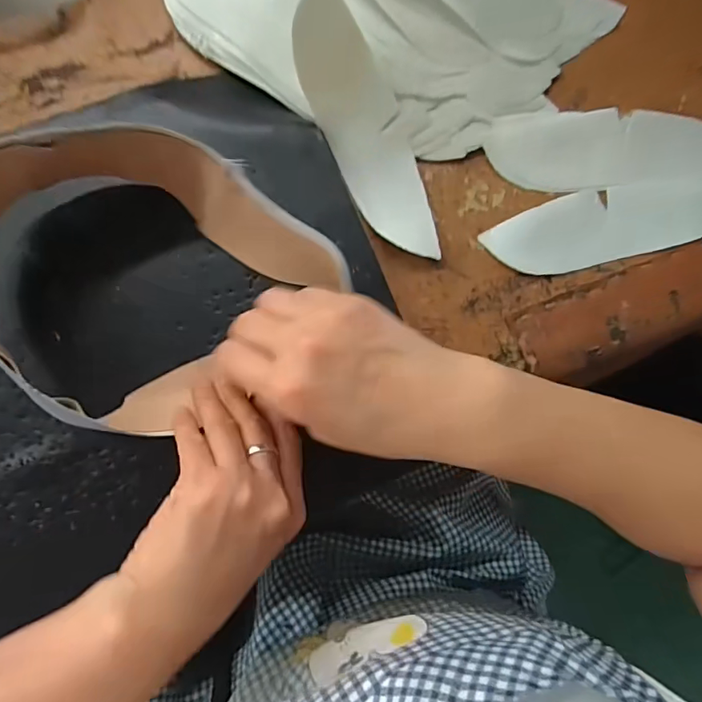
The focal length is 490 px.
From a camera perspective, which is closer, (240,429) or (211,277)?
(240,429)

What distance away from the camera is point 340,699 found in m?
0.201

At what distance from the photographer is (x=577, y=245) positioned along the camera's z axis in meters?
0.378

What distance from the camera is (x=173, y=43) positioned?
366mm

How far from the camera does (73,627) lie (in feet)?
0.712

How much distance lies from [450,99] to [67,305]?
30.5 centimetres

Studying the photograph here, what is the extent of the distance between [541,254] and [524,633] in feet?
0.869

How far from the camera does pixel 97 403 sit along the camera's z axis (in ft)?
0.999

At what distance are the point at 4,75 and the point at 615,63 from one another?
0.467 m

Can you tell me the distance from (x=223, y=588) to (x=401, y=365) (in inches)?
5.50

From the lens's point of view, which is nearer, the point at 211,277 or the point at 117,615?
the point at 117,615

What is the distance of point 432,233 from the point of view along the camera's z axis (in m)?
0.360

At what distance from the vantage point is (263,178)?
0.340 metres

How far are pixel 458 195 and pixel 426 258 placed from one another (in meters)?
0.058

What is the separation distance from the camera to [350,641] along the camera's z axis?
27.2 cm

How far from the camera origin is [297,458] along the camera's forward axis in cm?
28.8

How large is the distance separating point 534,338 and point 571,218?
0.339ft

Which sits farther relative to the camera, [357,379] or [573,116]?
[573,116]

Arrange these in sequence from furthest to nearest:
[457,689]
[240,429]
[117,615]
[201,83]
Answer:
[201,83], [240,429], [117,615], [457,689]

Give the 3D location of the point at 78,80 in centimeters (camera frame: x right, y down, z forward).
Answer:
(-19.7, -19.5, 35.5)

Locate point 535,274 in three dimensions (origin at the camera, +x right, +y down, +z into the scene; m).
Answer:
(0.141, -0.058, 0.371)

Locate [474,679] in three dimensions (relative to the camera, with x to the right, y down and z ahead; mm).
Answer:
(48, 127, 186)

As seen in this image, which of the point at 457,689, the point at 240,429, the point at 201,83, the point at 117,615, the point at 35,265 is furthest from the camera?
the point at 201,83
